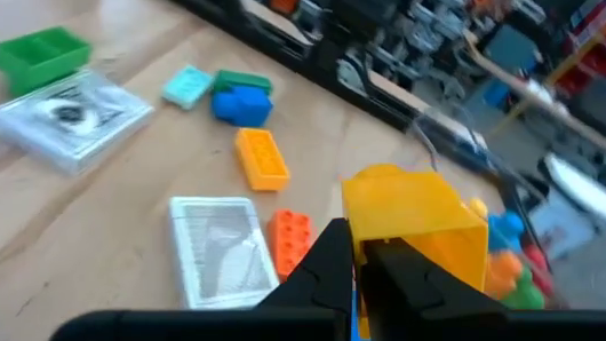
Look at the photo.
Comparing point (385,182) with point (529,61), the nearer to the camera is point (385,182).
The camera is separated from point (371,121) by 22.3 inches.
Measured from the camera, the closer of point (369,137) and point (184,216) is point (184,216).
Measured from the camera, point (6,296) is 8.0 inches away.
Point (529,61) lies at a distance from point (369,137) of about 72.8 inches.
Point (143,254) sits 10.1 inches from the camera.
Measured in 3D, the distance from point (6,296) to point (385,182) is 8.5 inches.
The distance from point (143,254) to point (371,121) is 15.8 inches.
